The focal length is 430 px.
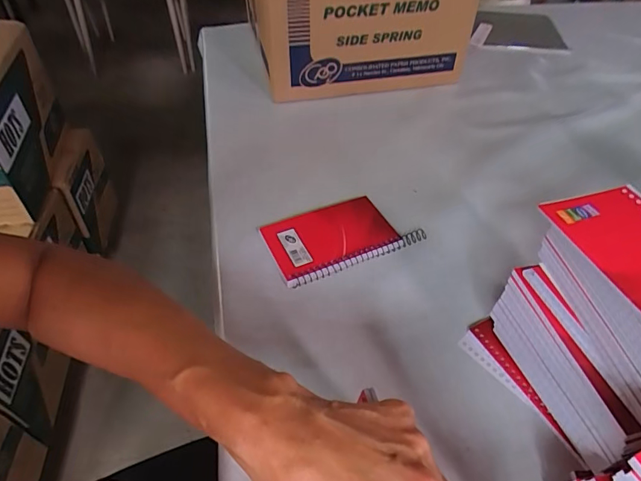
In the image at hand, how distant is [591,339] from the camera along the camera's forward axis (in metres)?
0.275

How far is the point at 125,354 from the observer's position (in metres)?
0.258

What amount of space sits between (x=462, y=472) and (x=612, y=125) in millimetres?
571

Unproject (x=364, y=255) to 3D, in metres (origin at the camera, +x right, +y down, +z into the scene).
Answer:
(0.045, 0.015, 0.434)

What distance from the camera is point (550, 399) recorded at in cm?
30.7

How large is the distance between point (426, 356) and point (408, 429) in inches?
6.14

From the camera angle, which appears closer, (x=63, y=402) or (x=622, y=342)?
(x=622, y=342)

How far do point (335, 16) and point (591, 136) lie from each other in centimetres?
39.9

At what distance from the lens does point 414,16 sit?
609 millimetres

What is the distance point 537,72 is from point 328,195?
1.631 feet

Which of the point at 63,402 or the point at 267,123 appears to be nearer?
the point at 267,123

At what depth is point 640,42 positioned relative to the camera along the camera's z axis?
1.013 m

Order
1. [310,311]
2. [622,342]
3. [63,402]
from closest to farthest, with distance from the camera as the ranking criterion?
[622,342] → [310,311] → [63,402]

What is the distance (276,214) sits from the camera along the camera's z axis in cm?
48.2

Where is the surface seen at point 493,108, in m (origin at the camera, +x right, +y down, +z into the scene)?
(0.282, -0.214, 0.690)

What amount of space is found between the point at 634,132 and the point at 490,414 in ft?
1.705

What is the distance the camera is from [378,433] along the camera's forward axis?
216mm

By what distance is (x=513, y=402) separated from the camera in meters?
0.338

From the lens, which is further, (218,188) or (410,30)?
(410,30)

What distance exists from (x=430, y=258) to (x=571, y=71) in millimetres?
558

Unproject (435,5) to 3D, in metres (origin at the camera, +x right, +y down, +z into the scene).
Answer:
(0.164, -0.333, 0.607)

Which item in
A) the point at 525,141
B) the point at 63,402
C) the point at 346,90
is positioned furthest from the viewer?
the point at 63,402

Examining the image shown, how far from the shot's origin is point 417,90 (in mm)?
703
